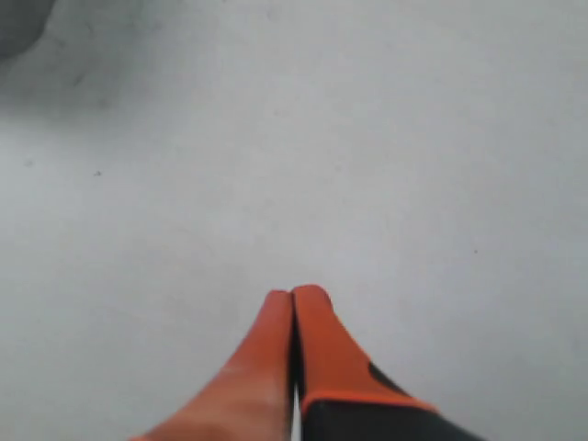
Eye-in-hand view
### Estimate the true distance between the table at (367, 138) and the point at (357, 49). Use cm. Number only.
5.6

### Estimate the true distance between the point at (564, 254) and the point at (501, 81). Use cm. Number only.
11.0

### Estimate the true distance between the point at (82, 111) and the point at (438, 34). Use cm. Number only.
21.8

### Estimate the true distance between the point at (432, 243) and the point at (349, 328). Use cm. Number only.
6.8

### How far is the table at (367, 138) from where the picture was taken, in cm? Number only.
27.0

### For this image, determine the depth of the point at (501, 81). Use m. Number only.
0.280

